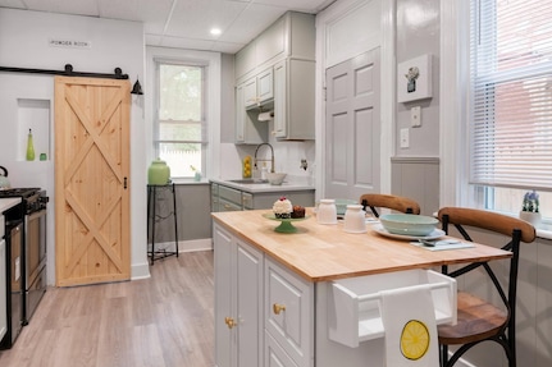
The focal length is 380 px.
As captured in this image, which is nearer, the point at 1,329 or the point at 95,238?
the point at 1,329

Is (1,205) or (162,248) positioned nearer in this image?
(1,205)

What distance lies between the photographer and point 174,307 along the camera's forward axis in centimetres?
286

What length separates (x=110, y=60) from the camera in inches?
129

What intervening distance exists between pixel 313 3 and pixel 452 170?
6.67ft

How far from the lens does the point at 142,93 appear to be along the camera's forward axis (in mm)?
3327

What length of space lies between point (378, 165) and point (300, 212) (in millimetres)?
1145

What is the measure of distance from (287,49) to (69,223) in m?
2.39

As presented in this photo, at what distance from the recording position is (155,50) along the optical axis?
4245 mm

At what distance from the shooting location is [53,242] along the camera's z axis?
3.17m

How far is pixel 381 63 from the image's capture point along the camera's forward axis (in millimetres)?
2420

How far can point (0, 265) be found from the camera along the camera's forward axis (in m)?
2.10

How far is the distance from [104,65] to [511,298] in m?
3.35

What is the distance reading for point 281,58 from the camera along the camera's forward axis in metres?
3.32

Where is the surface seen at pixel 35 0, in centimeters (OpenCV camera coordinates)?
(-190, -144, 282)

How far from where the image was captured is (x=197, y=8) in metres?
3.08

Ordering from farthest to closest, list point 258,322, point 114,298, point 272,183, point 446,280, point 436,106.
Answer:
1. point 272,183
2. point 114,298
3. point 436,106
4. point 258,322
5. point 446,280

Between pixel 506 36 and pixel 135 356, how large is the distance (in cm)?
229

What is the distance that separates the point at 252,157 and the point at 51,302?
8.58 ft

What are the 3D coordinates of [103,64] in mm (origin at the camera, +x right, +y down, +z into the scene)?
(-1545, -1064, 3248)

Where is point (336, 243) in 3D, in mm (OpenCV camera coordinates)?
(204, 204, 1312)

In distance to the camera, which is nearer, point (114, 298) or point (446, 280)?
point (446, 280)

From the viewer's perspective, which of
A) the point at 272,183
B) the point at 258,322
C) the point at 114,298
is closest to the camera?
the point at 258,322
